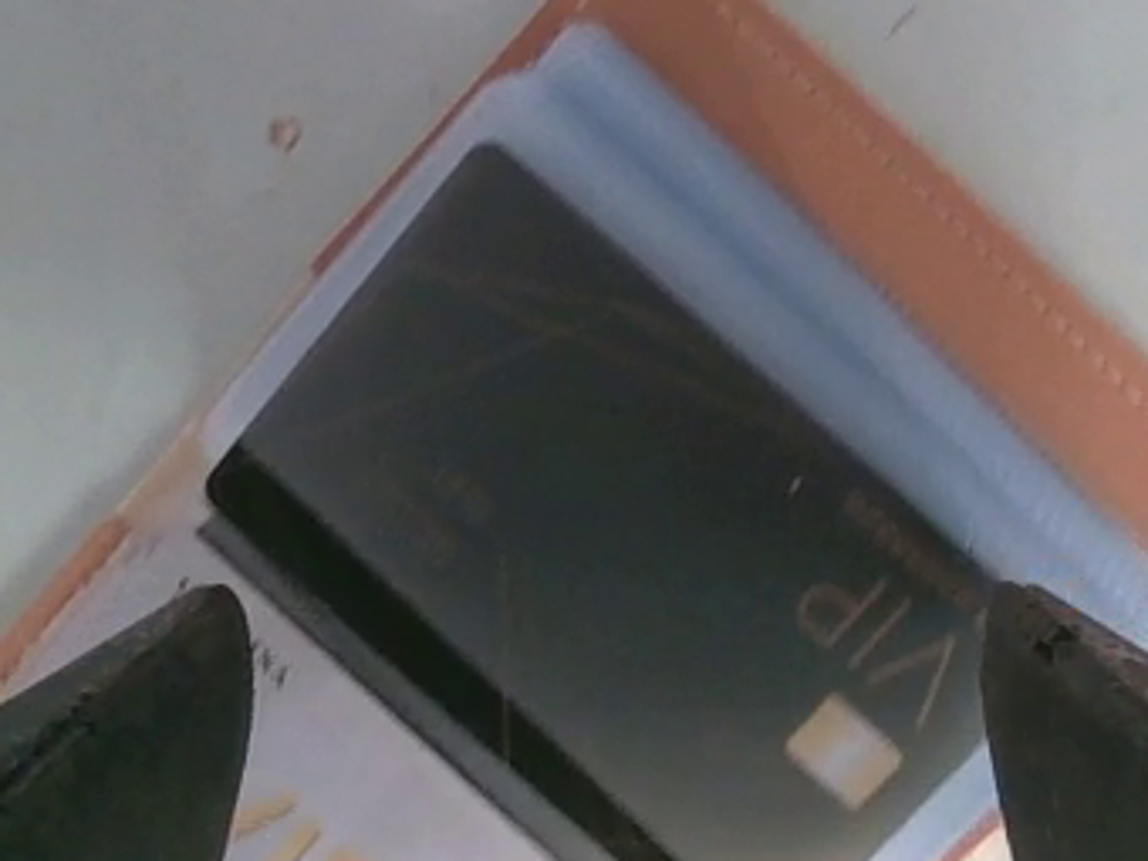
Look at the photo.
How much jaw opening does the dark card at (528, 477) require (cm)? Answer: 5.4 cm
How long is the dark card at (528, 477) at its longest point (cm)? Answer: 8.6 cm
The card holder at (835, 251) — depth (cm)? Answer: 16.3 cm
